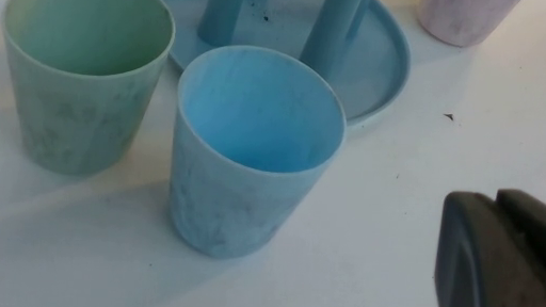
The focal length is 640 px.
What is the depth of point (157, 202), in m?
0.347
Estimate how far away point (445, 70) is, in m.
0.483
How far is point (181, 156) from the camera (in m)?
0.288
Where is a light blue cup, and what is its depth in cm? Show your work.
Location: (261, 123)
Endpoints: (248, 252), (267, 49)
Span in pixels = √((267 − 248)² + (252 − 49)²) = 204 px
Real span ≈ 10.3 cm
Distance from the camera = focal length × real span / span in pixels = 640 × 10.3 / 204 = 32.3 cm
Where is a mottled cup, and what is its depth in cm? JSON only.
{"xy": [89, 34], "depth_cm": 35.4}
